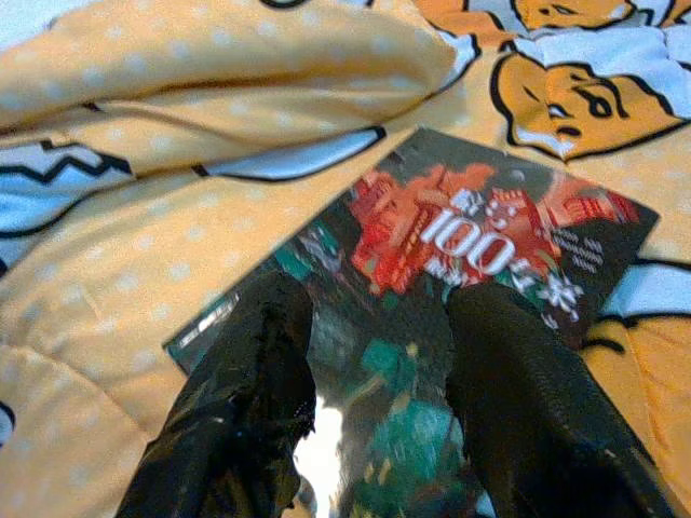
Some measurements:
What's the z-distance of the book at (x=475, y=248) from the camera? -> About 21.2 cm from the camera.
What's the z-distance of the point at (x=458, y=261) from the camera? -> About 20.9 cm from the camera.
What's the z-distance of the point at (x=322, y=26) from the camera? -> About 25.5 cm from the camera.
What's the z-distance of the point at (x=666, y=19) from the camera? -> About 40.8 cm from the camera.
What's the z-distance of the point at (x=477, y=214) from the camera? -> About 22.5 cm from the camera.
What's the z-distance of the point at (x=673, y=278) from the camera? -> About 20.6 cm from the camera.
